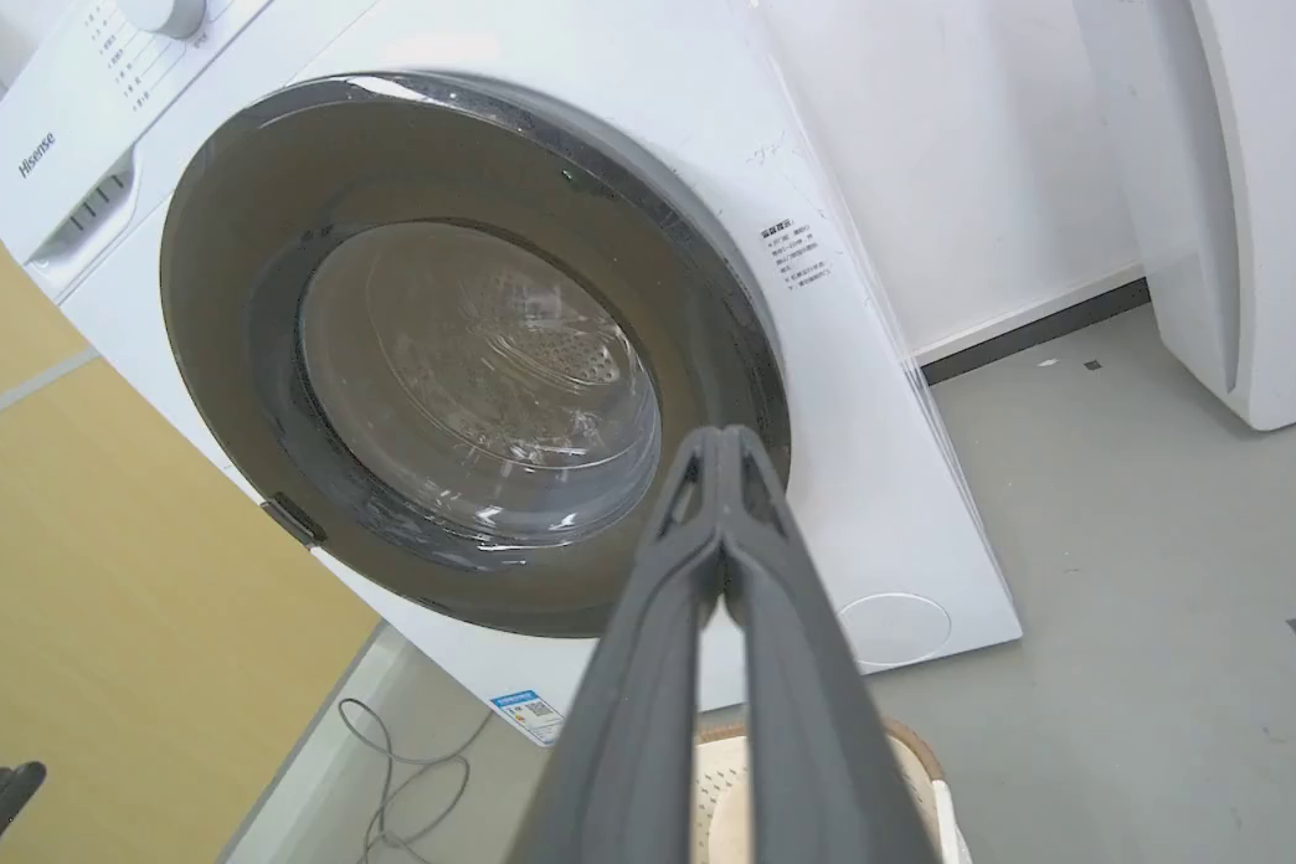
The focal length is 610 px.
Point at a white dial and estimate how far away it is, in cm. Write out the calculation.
Position in the image: (175, 5)
Opposite edges: (118, 4), (204, 4)
Size in pixels = 204 − 118 = 86 px
Actual size ≈ 5.3 cm
Distance from the camera = focal length × actual size ÷ size in pixels = 610 × 5.3 ÷ 86 = 37.6 cm
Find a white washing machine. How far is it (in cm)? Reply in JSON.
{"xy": [418, 214], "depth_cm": 38.7}
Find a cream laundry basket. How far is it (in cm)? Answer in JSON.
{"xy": [721, 834], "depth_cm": 48.9}
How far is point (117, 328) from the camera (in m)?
0.507
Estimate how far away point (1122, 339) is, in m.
0.867
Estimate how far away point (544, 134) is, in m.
0.336
